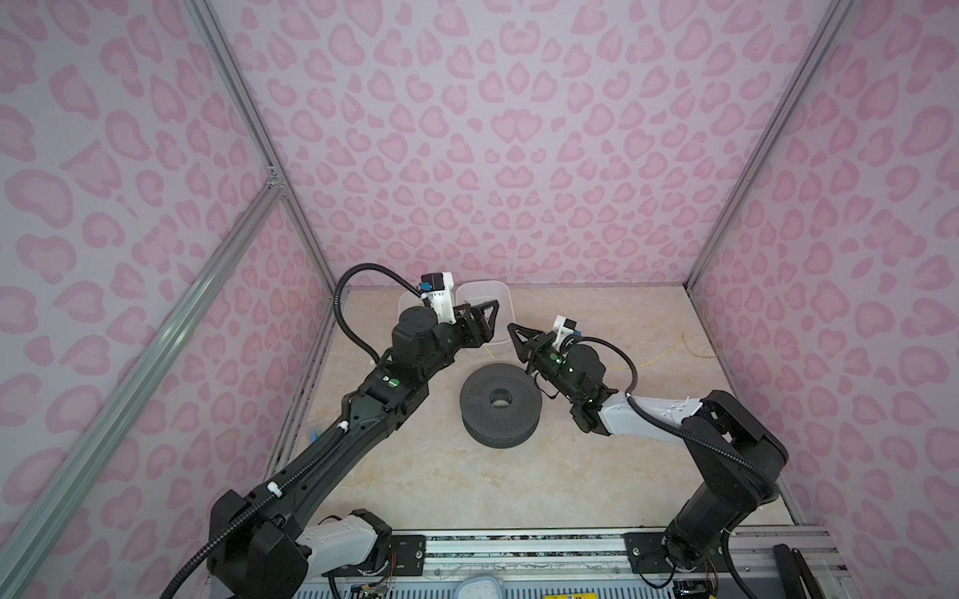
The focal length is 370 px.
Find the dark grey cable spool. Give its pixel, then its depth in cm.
(507, 421), 86.3 cm
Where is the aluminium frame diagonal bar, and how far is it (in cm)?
(176, 328), 62.8 cm
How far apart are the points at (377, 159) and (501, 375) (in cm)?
62.6
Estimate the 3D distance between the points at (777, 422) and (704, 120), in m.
0.744
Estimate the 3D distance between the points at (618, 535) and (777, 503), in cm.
35.8
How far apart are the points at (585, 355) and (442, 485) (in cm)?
45.2
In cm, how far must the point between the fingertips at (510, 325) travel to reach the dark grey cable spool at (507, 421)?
22.8
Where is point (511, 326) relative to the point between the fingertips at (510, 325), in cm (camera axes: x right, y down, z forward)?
0.2, 0.2, -0.6
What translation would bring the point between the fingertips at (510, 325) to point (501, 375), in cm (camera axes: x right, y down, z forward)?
-1.7, 12.8, 12.6
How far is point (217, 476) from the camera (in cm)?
75.7
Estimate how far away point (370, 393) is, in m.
0.533
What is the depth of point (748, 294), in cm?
100.7
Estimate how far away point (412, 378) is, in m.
0.577
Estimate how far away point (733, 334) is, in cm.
107.3
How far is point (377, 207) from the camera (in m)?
1.041
